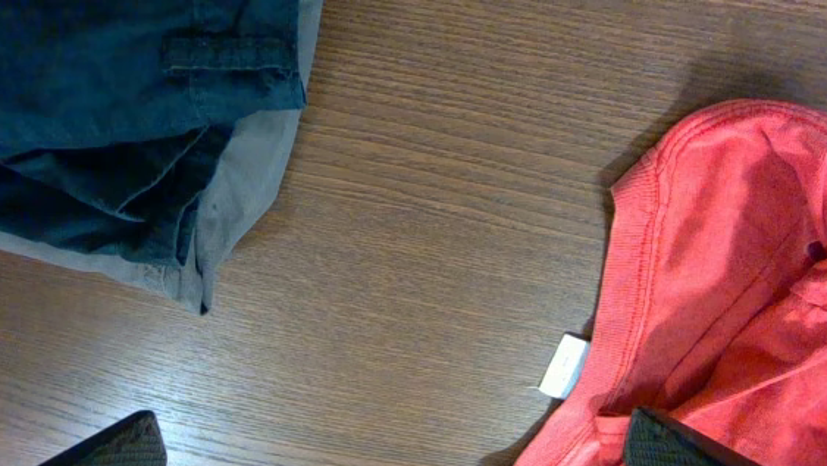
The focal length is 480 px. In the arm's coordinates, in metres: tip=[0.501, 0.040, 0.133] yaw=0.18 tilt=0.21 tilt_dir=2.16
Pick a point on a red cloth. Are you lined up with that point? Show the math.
Red cloth: at (730, 344)
Where the gripper would land: (422, 261)
Offset right in the image ~ 0.145 m
Offset up in the image ~ -0.035 m
Image right, in the arm's axes = (cos(yaw), sin(yaw)) = (cos(0.18), sin(0.18)) = (0.984, 0.179)
Image up, in the arm's axes = (-sin(yaw), cos(yaw)) = (-0.179, 0.984)
Move = offset right * image right + offset up * image up = 0.145 * (0.984, 0.179) + (-0.035) * (-0.179, 0.984) = (0.149, -0.008) m
Target = tip + move = (0.501, 0.040) + (0.149, -0.008) = (0.650, 0.032) m
Length of the move = sqrt(0.149**2 + (-0.008)**2) = 0.149 m
Lined up (within 0.02 m)? 0.149 >= 0.02, so no
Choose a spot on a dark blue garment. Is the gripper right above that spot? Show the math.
Dark blue garment: at (91, 93)
Where the gripper would land: (422, 261)
Offset right in the image ~ -0.118 m
Offset up in the image ~ 0.071 m
Image right, in the arm's axes = (cos(yaw), sin(yaw)) = (cos(0.18), sin(0.18)) = (0.984, 0.179)
Image up, in the arm's axes = (-sin(yaw), cos(yaw)) = (-0.179, 0.984)
Move = offset right * image right + offset up * image up = -0.118 * (0.984, 0.179) + 0.071 * (-0.179, 0.984) = (-0.129, 0.049) m
Target = tip + move = (0.501, 0.040) + (-0.129, 0.049) = (0.372, 0.089) m
Length of the move = sqrt((-0.129)**2 + 0.049**2) = 0.138 m
Lined up (within 0.02 m)? 0.138 >= 0.02, so no
